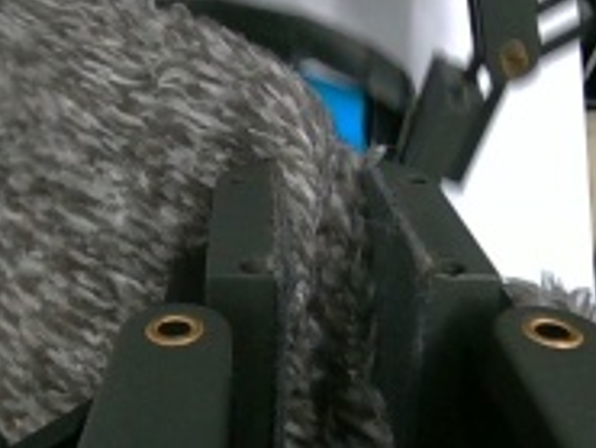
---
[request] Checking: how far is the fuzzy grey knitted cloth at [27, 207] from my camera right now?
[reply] Approx. 0.095 m.
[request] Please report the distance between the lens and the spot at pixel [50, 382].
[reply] Approx. 0.093 m.
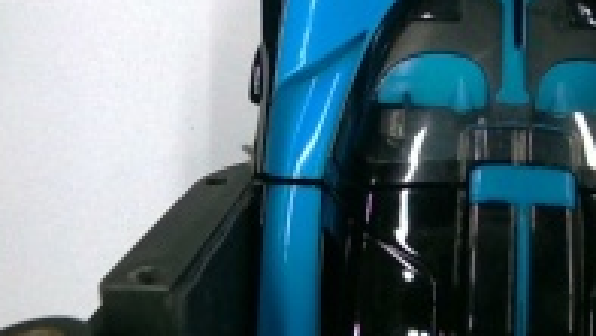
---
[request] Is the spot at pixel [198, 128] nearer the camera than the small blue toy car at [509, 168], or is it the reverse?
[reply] The small blue toy car at [509, 168].
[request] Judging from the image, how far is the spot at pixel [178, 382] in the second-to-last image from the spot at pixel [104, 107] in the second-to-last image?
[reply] Approx. 0.049 m.
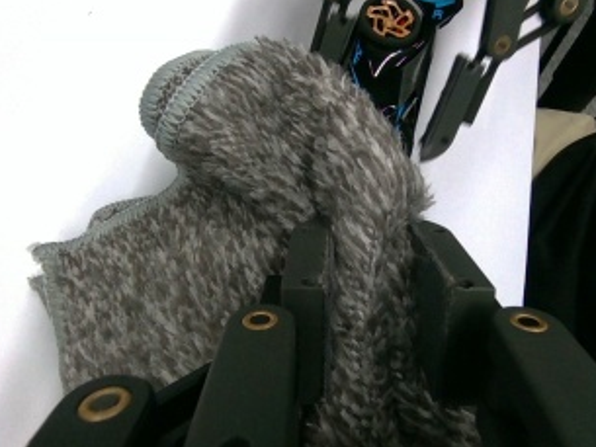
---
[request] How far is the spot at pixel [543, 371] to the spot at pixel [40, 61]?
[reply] Approx. 0.232 m.
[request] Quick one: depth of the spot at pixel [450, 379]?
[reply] Approx. 0.075 m.
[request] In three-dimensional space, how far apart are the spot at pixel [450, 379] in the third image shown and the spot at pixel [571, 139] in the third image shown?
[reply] Approx. 0.353 m.
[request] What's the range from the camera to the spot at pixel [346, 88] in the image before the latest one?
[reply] Approx. 0.076 m.
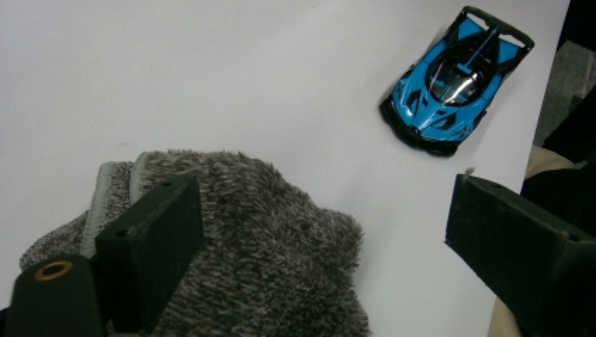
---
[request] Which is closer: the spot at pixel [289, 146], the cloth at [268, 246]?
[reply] The cloth at [268, 246].
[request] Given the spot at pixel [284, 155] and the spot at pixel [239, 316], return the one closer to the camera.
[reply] The spot at pixel [239, 316].
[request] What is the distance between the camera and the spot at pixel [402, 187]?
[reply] Approx. 0.215 m.
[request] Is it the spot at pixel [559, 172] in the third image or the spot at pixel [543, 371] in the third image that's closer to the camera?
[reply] The spot at pixel [543, 371] in the third image.
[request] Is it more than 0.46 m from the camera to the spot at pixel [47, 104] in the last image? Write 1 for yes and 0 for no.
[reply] 0
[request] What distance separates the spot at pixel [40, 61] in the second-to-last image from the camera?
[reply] Approx. 0.203 m.
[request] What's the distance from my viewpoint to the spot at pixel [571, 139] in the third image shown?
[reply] Approx. 0.343 m.
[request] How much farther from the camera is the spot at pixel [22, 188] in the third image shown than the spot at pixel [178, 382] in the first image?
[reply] 0.123 m.
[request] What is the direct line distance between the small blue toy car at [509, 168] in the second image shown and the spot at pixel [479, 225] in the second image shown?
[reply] Approx. 0.006 m.
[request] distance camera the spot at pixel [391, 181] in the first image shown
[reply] Approx. 0.095 m.
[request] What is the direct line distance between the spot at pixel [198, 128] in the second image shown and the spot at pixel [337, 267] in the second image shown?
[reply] Approx. 0.048 m.
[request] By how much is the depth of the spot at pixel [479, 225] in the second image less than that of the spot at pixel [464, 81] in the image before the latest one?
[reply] 0.085 m.
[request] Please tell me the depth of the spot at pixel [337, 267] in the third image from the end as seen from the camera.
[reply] Approx. 0.074 m.
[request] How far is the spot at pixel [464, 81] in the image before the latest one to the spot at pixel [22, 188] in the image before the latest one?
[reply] Approx. 0.181 m.
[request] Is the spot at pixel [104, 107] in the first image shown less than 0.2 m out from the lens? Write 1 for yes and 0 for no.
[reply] 1
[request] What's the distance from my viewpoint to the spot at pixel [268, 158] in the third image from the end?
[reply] Approx. 0.078 m.
